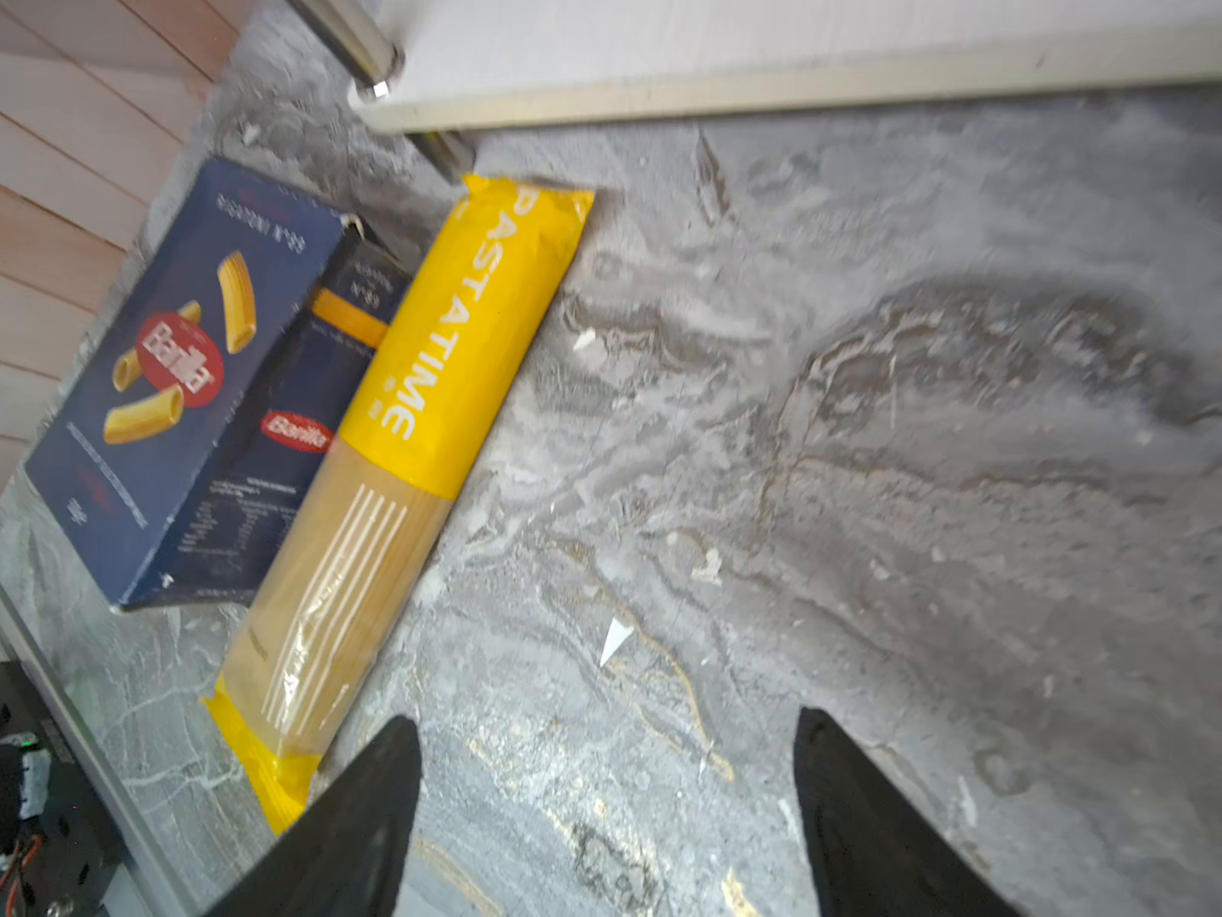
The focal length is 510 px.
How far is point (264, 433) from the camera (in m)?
0.247
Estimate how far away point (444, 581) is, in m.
0.251
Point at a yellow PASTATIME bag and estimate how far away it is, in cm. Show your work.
Pixel: (439, 377)
Edge pixels: (246, 769), (534, 186)
Span in the image = sqrt((534 - 246)**2 + (769 - 186)**2) = 650 px
Actual span ~ 29.3 cm
Depth = focal length * actual span / span in the image = 510 * 29.3 / 650 = 23.0 cm
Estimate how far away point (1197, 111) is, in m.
0.178
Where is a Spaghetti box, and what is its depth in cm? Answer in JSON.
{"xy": [185, 444], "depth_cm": 24.1}
